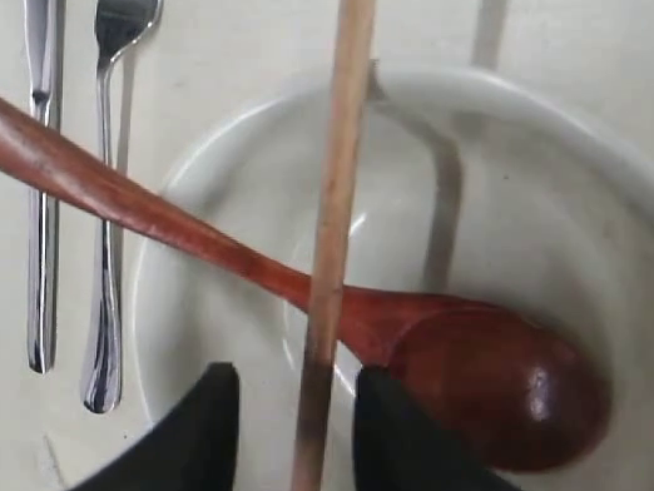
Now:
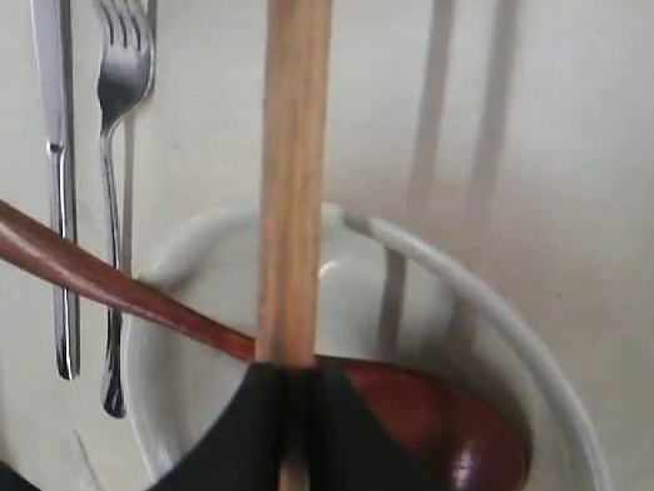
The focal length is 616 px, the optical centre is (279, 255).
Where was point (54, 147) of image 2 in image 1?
[38, 95]
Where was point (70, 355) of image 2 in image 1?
[44, 342]
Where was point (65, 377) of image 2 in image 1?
[37, 370]
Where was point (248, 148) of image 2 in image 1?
[271, 78]
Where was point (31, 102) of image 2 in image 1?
[13, 51]
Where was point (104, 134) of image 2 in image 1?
[101, 74]
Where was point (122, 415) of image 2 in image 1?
[104, 408]
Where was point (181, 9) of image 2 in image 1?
out of view
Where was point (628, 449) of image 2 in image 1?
out of view
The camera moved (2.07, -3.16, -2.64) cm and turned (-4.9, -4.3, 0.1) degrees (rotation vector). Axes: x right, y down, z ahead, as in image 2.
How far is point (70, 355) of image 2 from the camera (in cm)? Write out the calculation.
In image 1: (44, 342)
Lens distortion: small
Corrected for the turn = (44, 342) rotated by (4.9, 4.3, -0.1) degrees = (97, 288)
Shift in y = 288 - 355 = -67 px
Pixels from centre = 288 - 255 = 33 px
Depth = (focal length × move down - pixels from centre × move ahead) / shift = (616 × (-3.16) - 33 × (-2.64)) / (-67) = (-1946.56 - (-87.12)) / (-67) = -1859.44 / (-67) = 27.8 cm
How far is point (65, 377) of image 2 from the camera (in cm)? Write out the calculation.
In image 1: (37, 370)
Lens distortion: small
Corrected for the turn = (37, 370) rotated by (4.9, 4.3, -0.1) degrees = (92, 314)
Shift in y = 314 - 377 = -63 px
Pixels from centre = 314 - 255 = 59 px
Depth = (focal length × move down - pixels from centre × move ahead) / shift = (616 × (-3.16) - 59 × (-2.64)) / (-63) = (-1946.56 - (-155.76)) / (-63) = -1790.8 / (-63) = 28.4 cm
